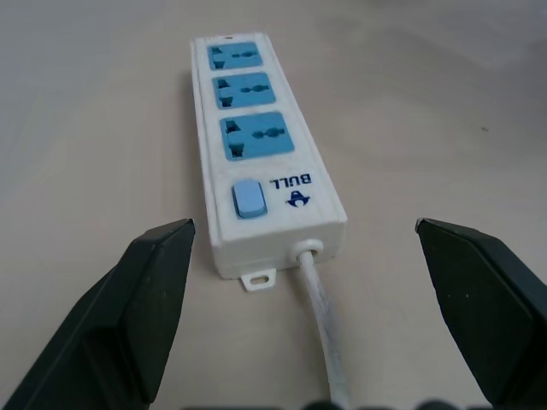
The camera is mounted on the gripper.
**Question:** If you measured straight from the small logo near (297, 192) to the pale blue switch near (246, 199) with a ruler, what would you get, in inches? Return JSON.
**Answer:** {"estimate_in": 0.9}

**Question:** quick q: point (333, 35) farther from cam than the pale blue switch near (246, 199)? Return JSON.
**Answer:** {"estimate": true}

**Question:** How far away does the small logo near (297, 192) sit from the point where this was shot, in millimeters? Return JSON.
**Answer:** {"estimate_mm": 144}

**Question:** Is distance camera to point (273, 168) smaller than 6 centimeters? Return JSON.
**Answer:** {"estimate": false}

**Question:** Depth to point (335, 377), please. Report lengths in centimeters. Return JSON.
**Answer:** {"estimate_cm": 12.2}

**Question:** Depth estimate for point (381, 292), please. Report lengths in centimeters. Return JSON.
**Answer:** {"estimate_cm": 15.0}

